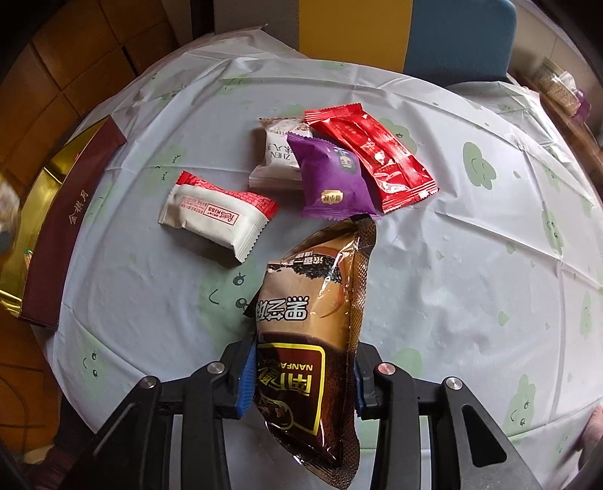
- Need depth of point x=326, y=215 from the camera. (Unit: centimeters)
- approximately 13.7 centimeters
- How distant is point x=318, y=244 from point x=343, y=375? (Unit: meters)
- approximately 0.058 meters
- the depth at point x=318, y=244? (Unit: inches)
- approximately 4.2 inches
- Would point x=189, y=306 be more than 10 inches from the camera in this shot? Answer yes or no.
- no
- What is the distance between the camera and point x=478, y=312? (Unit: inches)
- approximately 4.9 inches
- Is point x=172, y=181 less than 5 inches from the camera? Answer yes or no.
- no
